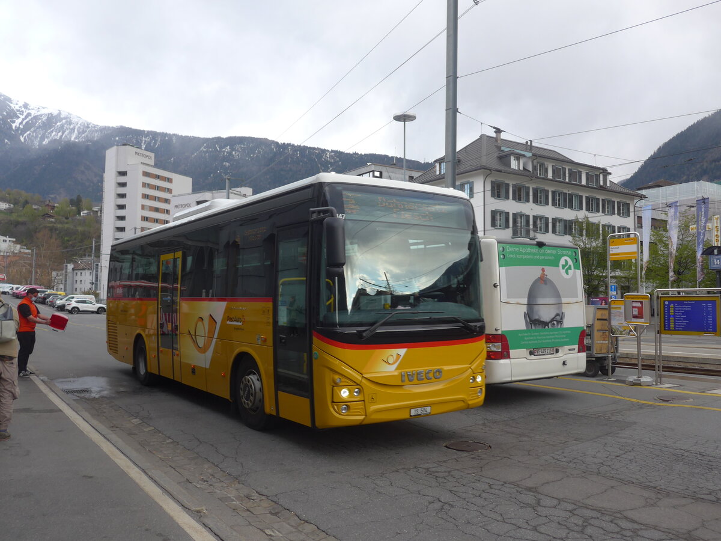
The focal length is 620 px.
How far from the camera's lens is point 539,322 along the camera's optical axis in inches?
396

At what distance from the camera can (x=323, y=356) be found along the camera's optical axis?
640cm

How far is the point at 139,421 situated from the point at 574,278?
750 cm

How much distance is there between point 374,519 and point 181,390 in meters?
7.89

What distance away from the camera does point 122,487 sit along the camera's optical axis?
5410 millimetres

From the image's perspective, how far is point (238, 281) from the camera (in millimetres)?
8305

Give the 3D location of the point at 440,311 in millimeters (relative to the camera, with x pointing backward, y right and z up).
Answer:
(-7035, 912, -461)

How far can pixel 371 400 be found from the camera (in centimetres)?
647

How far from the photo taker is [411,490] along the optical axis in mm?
5500

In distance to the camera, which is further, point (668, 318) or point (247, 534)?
point (668, 318)

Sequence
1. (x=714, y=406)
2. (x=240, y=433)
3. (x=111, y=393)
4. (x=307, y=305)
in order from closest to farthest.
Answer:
(x=307, y=305) → (x=240, y=433) → (x=714, y=406) → (x=111, y=393)

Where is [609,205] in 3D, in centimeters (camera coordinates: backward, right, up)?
(-6328, 2548, 661)

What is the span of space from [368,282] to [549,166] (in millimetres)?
57495

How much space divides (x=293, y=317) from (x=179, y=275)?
4.11m

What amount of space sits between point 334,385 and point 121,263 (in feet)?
29.6

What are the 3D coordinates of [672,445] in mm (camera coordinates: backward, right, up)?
(-7074, 3562, -1996)

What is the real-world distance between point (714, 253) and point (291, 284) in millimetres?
25097

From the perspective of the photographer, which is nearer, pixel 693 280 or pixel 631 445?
pixel 631 445

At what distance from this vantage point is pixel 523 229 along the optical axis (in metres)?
55.0

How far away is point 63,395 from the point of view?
10445 mm

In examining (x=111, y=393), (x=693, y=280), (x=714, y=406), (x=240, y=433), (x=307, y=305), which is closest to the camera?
(x=307, y=305)

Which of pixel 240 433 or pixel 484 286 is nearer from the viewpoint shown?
pixel 240 433

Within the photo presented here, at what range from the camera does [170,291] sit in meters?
10.6
